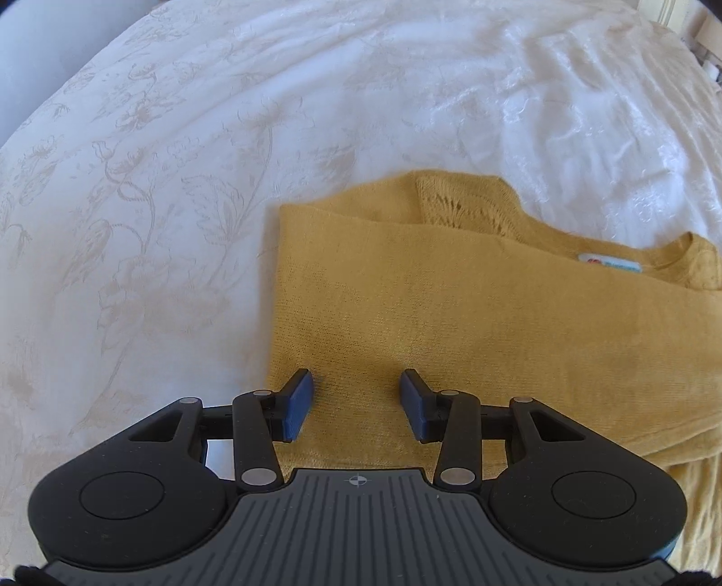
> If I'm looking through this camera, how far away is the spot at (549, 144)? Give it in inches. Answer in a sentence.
Relative to the camera, the spot at (549, 144) sits at a depth of 8.8 in.
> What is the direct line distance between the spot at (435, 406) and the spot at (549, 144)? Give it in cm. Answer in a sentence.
As the crow flies, the spot at (435, 406) to the spot at (549, 144) is 24.4 cm.
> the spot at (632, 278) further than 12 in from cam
no
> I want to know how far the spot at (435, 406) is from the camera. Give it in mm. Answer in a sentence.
The camera is separated from the spot at (435, 406) by 103 mm.
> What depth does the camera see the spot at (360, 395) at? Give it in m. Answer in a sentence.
Measured from the camera, the spot at (360, 395) is 0.154 m away.
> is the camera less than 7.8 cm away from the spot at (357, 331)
no
